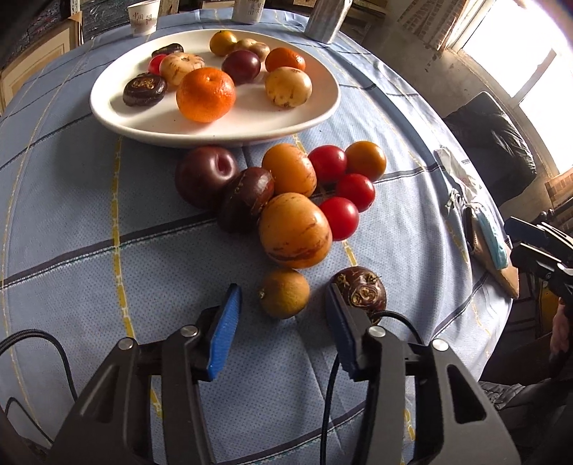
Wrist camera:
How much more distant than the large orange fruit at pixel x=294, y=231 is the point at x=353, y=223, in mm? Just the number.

32

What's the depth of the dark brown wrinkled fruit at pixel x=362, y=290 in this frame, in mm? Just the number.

124

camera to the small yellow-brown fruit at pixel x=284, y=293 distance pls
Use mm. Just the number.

112

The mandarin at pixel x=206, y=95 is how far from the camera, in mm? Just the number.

126

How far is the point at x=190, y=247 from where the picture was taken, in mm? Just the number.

129

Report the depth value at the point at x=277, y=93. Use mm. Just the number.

169

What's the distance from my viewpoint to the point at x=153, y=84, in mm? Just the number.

134

